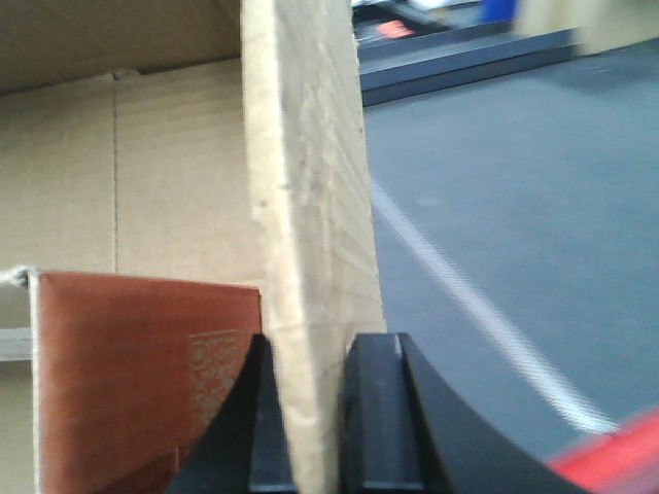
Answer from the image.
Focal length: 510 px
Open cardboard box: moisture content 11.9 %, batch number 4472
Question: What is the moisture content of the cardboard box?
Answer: The cardboard box's moisture content is 11.9 %.

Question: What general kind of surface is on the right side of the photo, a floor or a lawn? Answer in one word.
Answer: Floor

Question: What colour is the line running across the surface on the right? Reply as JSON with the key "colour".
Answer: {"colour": "white"}

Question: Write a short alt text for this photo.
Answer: Gripper at a cardboard box's edge

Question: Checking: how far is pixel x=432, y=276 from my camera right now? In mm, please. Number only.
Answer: 716

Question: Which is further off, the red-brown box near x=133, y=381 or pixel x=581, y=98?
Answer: pixel x=581, y=98

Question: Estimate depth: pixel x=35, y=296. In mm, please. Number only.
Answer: 106

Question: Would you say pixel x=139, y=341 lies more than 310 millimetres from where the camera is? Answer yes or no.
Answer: No.

